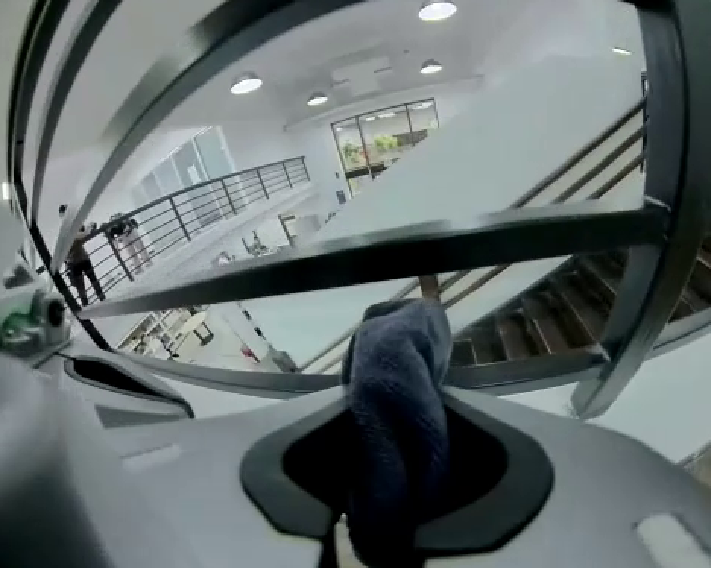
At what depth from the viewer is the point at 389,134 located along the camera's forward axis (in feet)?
20.873

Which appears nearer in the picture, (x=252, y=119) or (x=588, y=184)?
(x=588, y=184)

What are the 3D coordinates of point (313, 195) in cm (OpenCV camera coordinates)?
(-148.7, -299.3, 751.2)

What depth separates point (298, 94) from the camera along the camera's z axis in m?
5.300

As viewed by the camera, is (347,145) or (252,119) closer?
(252,119)

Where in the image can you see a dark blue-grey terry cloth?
(398, 409)

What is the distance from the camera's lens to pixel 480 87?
4529mm

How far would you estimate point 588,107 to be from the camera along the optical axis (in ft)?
2.266

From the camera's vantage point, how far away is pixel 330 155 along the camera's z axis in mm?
7042

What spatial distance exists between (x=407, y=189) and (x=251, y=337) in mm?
4459

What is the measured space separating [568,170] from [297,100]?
7262mm

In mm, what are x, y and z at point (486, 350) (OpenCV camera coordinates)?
(1055, 563, 1630)

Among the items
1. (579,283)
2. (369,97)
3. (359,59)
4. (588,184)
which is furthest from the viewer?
(369,97)

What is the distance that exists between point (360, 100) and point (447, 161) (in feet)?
21.015

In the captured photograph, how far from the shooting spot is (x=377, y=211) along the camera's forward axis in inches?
61.67

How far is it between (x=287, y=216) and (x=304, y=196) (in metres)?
2.125

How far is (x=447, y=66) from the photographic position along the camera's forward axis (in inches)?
161.84

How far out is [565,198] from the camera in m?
1.038
